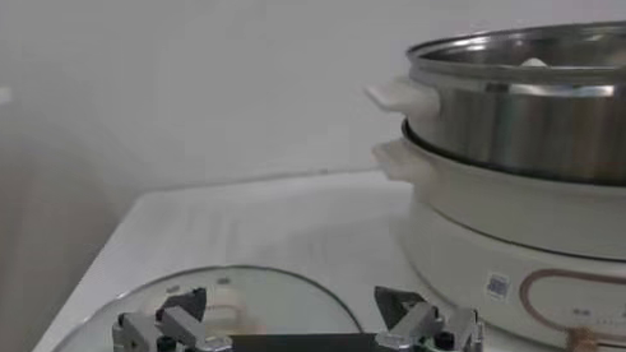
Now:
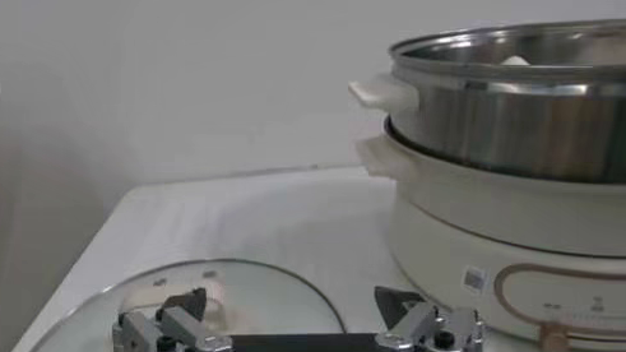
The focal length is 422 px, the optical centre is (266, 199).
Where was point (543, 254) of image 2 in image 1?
[570, 259]
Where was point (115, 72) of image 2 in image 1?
[126, 78]
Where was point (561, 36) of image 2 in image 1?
[580, 37]
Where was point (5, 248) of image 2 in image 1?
[16, 254]
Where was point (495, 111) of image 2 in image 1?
[517, 113]
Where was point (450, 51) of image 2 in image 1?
[468, 54]
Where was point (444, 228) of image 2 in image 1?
[465, 233]
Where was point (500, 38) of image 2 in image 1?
[518, 41]
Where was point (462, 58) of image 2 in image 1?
[479, 60]
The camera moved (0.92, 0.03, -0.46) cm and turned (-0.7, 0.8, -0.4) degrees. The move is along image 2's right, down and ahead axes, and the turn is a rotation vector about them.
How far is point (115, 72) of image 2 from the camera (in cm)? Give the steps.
Same point in image 1: (126, 78)
Lens distortion: small
Corrected for the turn = (126, 78) rotated by (0.7, -0.8, 0.4) degrees = (120, 71)
Parallax in x = 120 − 115 = 5 px, too small to triangulate
Depth by eye ≈ 65.9 cm
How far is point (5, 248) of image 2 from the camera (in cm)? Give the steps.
Same point in image 1: (16, 254)
Lens distortion: small
Corrected for the turn = (16, 254) rotated by (0.7, -0.8, 0.4) degrees = (8, 247)
Parallax in x = 8 − 5 = 3 px, too small to triangulate
Depth by eye ≈ 78.5 cm
